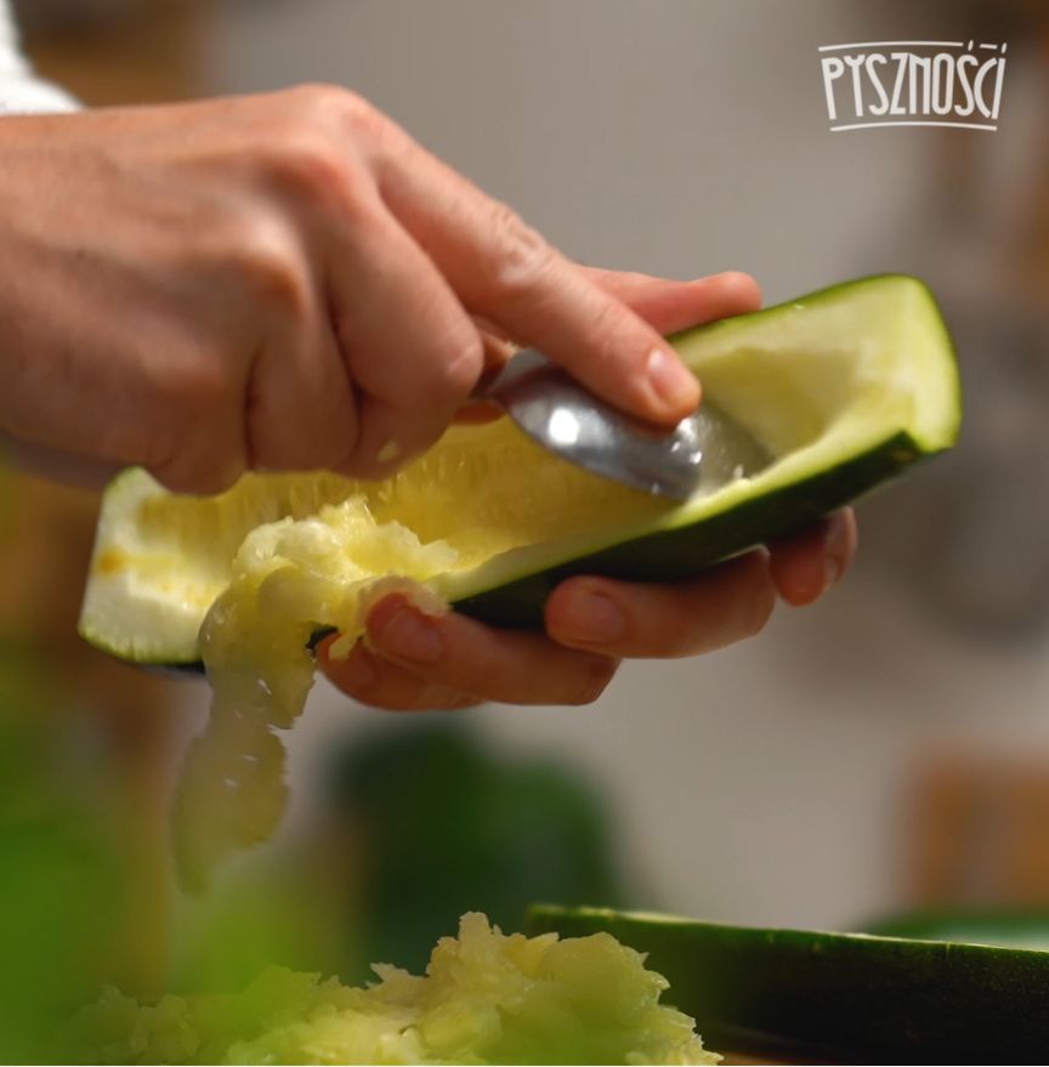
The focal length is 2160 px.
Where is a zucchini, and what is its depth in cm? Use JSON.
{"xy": [554, 511], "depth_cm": 46.6}
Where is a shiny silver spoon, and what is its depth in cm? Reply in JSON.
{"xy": [624, 436], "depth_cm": 41.5}
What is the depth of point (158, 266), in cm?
38.1
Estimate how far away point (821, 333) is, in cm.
43.4
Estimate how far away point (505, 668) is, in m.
0.489
